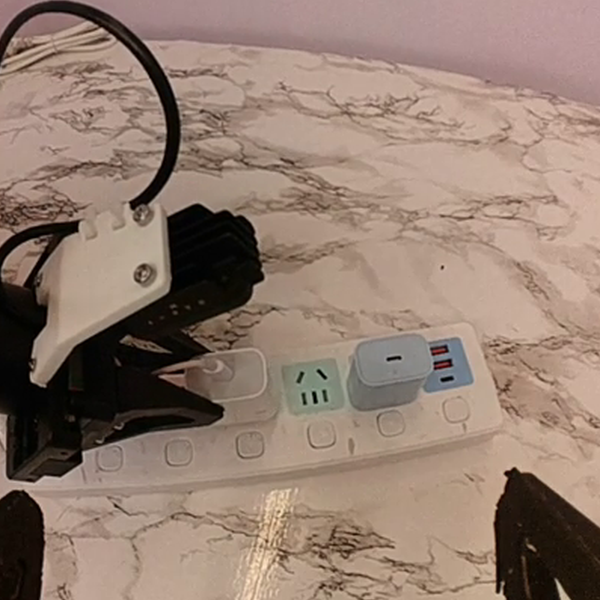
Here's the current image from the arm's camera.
Operator: Looking from the camera, where would a wedge on the power strip stop it from drifting sideways into the plug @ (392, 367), left or right?
Robot: Right.
Operator: If x-coordinates increased from the right edge toward the left edge, would the plug have a higher x-coordinate than the power strip?
Robot: No.
